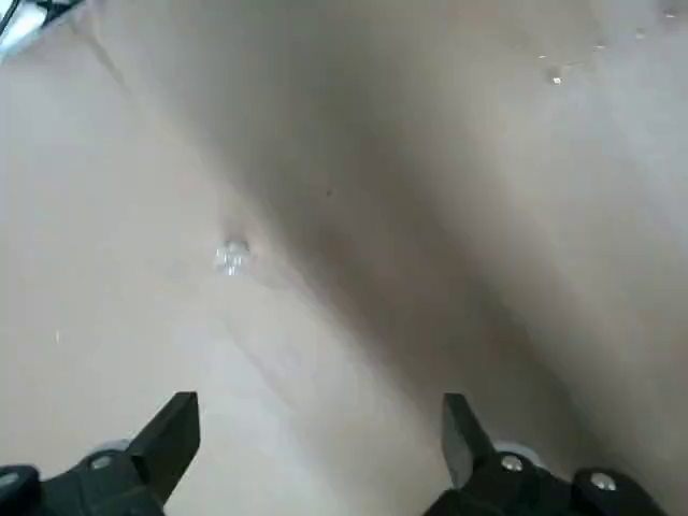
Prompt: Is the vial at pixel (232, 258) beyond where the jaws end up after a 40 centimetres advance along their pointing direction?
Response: no

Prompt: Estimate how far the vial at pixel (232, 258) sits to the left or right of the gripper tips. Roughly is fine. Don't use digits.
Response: left twelve centimetres

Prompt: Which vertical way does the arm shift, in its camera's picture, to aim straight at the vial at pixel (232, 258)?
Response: up

